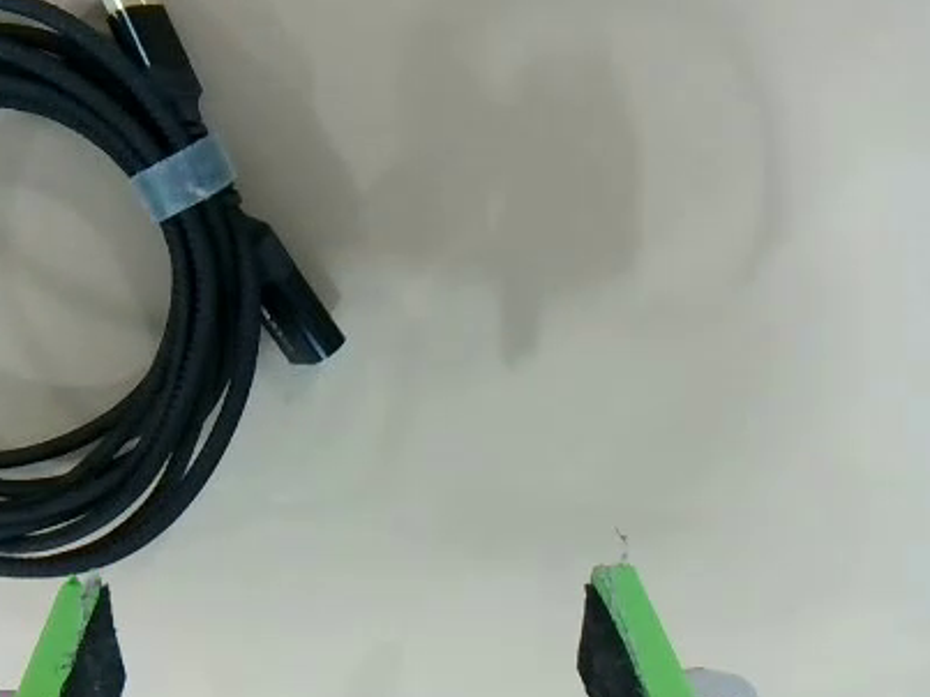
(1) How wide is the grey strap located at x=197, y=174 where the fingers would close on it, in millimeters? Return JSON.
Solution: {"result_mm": 11}
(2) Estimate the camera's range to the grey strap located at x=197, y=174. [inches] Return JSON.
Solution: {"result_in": 6.2}
